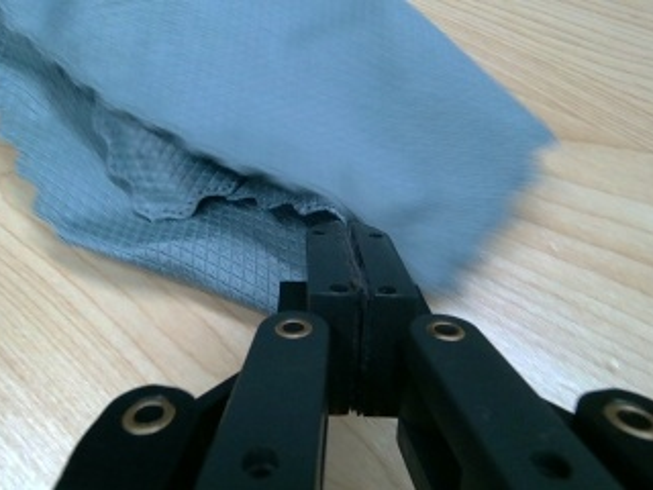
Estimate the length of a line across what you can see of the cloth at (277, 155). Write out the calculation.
Actual size ≈ 14.4 cm
Edge pixels: (19, 155), (531, 155)
Apparent size = 531 - 19 = 512 px
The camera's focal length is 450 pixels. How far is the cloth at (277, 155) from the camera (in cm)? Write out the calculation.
Distance from the camera = focal length * actual size / apparent size = 450 * 14.4 / 512 = 12.7 cm
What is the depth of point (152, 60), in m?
0.141
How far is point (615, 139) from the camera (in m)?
0.146
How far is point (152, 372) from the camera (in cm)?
10.9
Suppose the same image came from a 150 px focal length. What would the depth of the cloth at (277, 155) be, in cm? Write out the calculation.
Distance from the camera = focal length * actual size / apparent size = 150 * 14.4 / 512 = 4.2 cm
